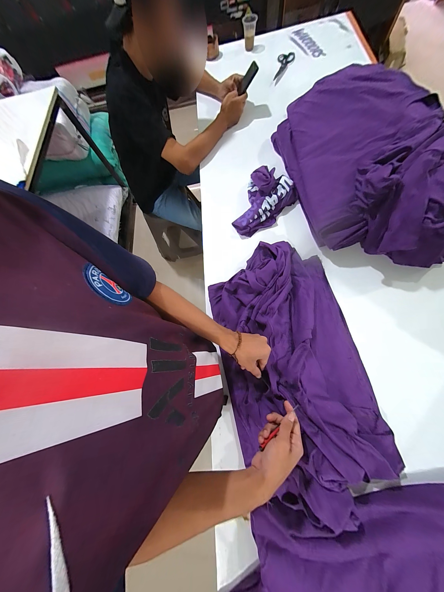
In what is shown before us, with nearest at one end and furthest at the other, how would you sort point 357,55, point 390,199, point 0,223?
point 0,223 < point 390,199 < point 357,55

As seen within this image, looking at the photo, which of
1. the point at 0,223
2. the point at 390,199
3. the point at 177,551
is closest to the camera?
the point at 0,223

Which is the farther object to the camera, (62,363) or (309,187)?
(309,187)

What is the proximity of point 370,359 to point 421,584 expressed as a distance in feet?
1.332

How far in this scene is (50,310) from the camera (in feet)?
0.529

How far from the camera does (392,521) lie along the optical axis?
386 millimetres

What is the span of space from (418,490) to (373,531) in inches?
4.97

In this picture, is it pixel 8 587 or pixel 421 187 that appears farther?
pixel 421 187

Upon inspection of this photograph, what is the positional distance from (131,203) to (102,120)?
28.52 inches

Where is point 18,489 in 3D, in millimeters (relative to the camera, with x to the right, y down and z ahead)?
(-129, 123, 119)

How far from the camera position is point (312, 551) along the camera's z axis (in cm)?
37.8

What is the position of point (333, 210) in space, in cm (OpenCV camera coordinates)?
(31.2, -23.9, 52.1)

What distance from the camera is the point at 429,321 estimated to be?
19.15 inches

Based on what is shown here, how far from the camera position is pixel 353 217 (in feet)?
1.629

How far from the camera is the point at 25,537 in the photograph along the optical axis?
115 mm

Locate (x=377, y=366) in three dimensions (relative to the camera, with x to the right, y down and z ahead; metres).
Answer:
(0.403, 0.182, 0.483)

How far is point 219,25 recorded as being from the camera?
145.1 centimetres

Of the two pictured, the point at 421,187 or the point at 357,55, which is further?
the point at 357,55

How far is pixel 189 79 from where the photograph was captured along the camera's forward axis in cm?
85.1

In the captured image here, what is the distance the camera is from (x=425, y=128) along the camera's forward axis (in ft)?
1.506

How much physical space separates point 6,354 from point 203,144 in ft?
2.793

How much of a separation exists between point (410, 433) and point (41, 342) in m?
0.713

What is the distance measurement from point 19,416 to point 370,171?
71.6 cm
